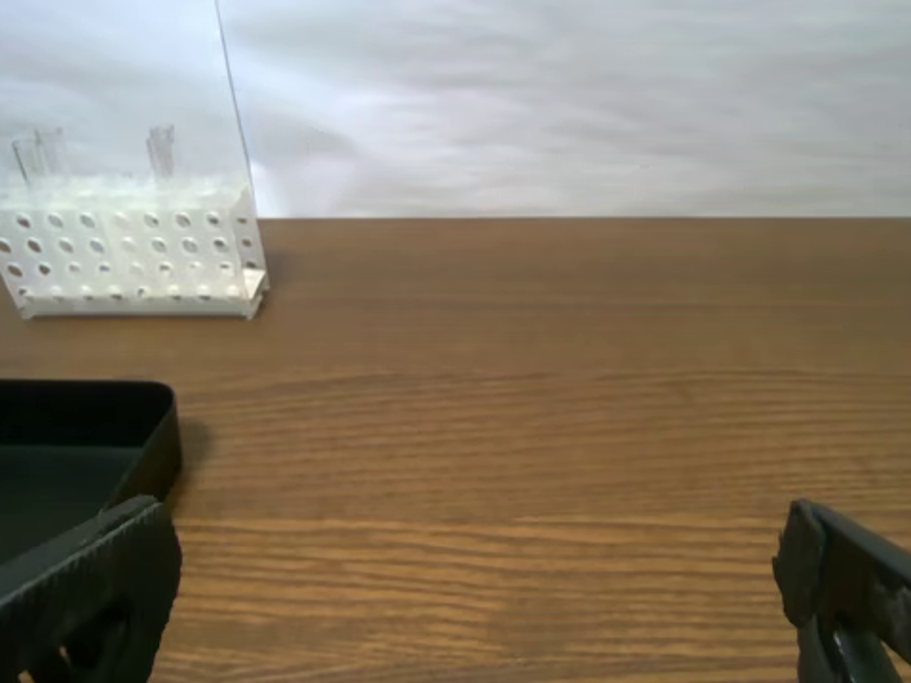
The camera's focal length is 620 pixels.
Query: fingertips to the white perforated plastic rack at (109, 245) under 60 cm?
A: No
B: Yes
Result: B
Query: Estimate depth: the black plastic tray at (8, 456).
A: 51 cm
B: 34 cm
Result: B
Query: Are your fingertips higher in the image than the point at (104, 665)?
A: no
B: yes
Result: B
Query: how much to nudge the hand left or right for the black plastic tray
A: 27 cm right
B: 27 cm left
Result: B
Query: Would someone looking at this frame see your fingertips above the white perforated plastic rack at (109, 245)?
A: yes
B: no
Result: B
